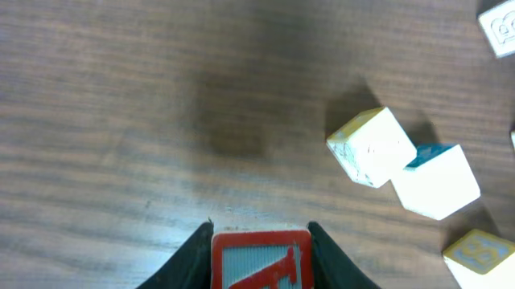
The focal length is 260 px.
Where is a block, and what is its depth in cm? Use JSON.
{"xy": [372, 148], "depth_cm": 13.6}
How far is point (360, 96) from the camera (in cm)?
16.7
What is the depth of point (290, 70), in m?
0.16
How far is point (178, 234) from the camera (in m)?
0.15
